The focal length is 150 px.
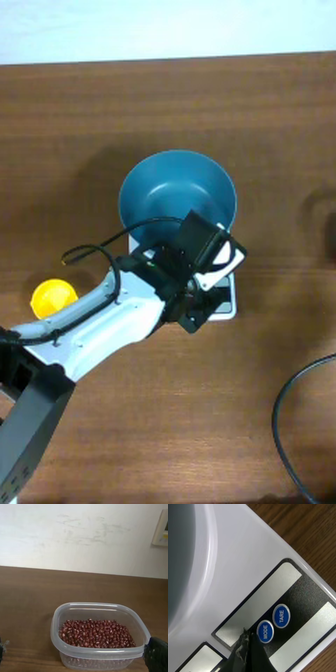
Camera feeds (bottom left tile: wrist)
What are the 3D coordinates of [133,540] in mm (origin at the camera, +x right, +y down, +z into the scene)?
(187, -181, 588)

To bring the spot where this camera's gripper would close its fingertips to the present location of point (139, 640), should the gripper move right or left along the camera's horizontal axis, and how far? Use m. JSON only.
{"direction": "right", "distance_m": 0.101}

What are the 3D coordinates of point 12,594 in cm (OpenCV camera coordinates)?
(-20.7, 2.0, 42.5)

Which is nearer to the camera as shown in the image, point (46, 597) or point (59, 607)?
point (59, 607)

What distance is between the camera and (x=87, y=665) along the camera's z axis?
0.244m

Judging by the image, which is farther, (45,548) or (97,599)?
(45,548)

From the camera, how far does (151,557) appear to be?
63.1 cm

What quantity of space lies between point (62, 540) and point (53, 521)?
7.1cm

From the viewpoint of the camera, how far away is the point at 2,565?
0.588m

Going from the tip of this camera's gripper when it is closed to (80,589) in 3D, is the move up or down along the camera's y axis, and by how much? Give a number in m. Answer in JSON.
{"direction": "up", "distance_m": 0.031}

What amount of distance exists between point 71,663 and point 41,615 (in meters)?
0.156

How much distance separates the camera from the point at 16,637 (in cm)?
29.8

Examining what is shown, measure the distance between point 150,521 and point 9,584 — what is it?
539mm

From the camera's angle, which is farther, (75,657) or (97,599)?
(97,599)

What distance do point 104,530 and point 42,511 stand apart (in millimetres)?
231

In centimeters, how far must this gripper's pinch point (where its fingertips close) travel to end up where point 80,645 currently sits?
16.3

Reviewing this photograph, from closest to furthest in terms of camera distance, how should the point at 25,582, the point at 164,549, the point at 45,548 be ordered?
the point at 25,582
the point at 45,548
the point at 164,549

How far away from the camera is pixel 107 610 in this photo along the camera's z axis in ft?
1.004

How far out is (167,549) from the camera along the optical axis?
62.0cm

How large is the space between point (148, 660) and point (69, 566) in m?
0.546

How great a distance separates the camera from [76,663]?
240mm

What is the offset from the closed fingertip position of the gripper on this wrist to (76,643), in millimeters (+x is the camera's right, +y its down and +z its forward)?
(-8, 57, 157)

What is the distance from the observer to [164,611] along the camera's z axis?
45.6 cm

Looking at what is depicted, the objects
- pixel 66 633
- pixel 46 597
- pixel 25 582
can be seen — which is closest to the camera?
pixel 66 633

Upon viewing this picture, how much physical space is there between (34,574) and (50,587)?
0.366 ft

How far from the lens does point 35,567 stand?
60.4 cm

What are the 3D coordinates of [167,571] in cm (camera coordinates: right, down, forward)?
(35.7, -6.9, 66.9)
